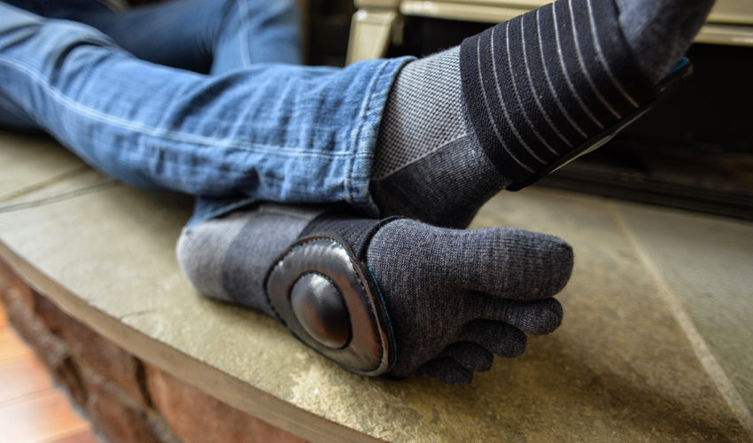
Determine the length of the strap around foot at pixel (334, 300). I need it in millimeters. 95
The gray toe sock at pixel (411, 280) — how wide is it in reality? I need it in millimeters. 89
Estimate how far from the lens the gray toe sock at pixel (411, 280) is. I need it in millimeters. 287
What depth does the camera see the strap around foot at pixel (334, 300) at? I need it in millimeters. 298
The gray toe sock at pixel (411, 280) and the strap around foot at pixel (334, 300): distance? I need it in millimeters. 48
